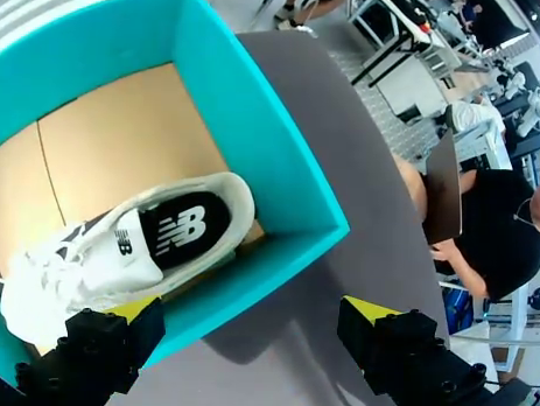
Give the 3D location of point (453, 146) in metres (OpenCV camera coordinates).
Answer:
(0.494, -0.155, 0.513)

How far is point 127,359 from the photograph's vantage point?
0.218ft

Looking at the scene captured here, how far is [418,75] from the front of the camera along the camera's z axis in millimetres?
1421

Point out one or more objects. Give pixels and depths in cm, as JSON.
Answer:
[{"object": "white shoe", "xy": [131, 256], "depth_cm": 14.1}]

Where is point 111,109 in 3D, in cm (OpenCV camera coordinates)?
(-19.7, -12.1, 24.6)

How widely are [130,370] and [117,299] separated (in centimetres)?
8.8

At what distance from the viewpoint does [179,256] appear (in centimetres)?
20.5

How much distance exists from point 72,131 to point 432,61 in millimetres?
2028

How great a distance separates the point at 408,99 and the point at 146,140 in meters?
2.01

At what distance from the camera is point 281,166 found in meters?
0.21

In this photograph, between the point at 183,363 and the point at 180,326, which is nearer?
the point at 180,326

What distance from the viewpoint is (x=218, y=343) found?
0.25 meters

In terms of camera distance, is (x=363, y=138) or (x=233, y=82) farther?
(x=363, y=138)

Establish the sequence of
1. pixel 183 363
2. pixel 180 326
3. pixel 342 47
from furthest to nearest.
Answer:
pixel 342 47, pixel 183 363, pixel 180 326

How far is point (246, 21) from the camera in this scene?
1.41 m

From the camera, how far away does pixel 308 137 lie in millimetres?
365

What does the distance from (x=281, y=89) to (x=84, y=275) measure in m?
0.36

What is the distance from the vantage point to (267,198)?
253mm
